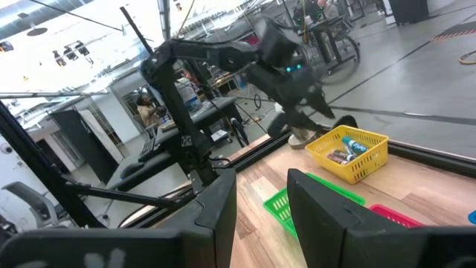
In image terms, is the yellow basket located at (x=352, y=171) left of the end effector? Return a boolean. false
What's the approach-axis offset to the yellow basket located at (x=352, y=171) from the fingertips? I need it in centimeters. 30.9 cm
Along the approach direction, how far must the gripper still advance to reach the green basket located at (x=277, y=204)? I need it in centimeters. 29.5 cm
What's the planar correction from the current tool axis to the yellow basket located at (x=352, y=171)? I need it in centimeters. 20.5 cm to the right, 17.0 cm down
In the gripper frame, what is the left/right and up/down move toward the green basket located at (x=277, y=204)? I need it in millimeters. 62 mm to the right, 234 mm down
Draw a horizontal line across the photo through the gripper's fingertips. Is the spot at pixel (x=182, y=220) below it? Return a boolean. true
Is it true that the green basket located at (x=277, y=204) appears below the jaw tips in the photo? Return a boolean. true
